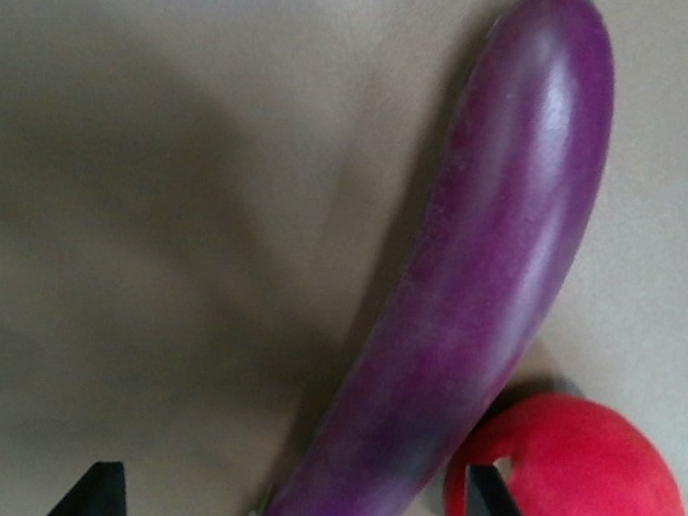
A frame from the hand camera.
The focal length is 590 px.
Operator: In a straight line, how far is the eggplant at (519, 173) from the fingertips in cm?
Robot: 10cm.
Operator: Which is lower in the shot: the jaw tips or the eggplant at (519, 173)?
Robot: The jaw tips.
